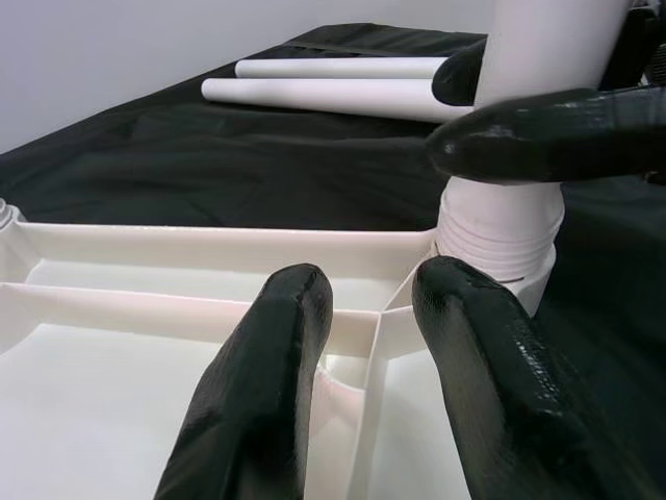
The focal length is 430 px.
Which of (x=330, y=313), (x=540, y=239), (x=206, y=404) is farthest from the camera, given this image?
(x=540, y=239)

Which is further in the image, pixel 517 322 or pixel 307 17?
pixel 307 17

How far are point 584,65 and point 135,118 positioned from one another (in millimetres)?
557

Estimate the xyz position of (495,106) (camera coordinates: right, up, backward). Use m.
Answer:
(0.046, 0.042, -0.123)

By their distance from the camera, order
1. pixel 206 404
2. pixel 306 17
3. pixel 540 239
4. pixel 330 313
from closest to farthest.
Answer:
pixel 206 404
pixel 330 313
pixel 540 239
pixel 306 17

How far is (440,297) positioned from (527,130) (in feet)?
0.21

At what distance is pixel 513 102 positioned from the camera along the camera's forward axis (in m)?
0.12

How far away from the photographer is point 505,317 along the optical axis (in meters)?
0.07

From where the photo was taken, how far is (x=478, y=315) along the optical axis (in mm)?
69

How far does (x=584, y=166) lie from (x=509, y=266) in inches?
2.44

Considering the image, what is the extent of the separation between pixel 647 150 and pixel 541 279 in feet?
0.26

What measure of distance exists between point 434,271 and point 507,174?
0.06 m

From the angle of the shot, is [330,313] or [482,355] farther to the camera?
[330,313]

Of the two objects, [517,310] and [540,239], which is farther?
[540,239]

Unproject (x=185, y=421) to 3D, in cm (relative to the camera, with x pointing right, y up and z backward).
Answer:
(-2.2, -2.5, -6.2)

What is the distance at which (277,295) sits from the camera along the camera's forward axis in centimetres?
7.7

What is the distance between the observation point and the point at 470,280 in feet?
0.26

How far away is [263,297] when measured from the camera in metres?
0.08

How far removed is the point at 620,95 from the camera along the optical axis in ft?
0.35

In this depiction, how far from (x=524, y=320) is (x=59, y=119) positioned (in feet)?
1.95

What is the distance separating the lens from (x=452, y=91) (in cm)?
18.3

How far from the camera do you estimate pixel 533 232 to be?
161 mm

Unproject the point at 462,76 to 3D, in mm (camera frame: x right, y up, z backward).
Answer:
(53, 72, -177)
